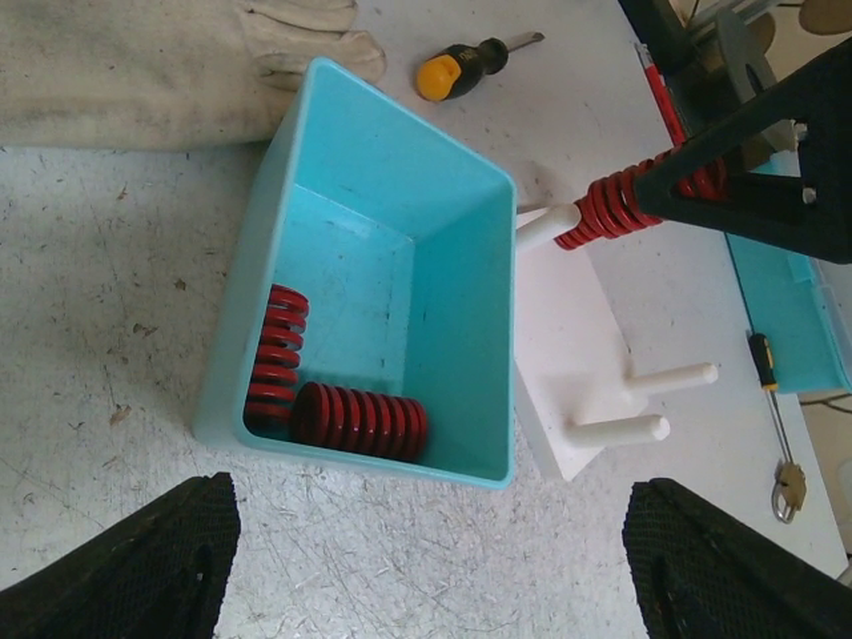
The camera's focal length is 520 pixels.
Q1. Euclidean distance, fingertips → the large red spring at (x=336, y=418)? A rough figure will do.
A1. 0.11 metres.

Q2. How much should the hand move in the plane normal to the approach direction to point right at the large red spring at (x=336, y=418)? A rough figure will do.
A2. Left: 0.04 metres / down: 0.05 metres.

